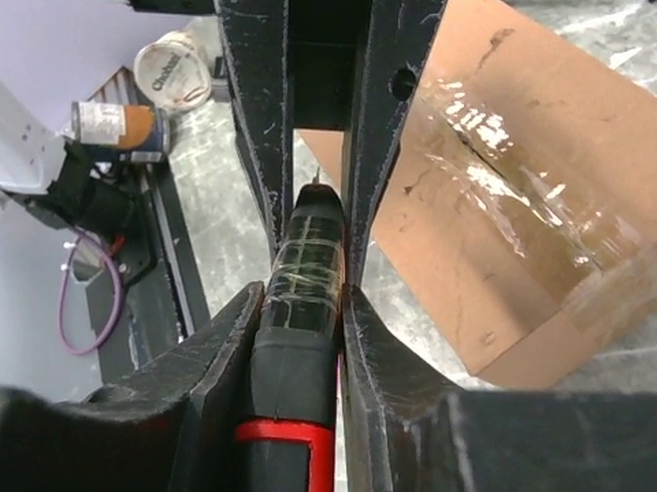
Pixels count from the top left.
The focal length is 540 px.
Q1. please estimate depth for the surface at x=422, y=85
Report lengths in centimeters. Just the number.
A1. 35.5

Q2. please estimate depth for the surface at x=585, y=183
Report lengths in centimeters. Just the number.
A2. 27.4

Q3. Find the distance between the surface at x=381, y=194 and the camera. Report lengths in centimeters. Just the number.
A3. 17.3

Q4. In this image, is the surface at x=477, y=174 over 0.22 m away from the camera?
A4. yes

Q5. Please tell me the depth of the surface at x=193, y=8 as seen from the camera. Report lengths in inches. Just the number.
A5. 10.1

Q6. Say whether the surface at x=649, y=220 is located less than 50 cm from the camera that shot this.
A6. yes

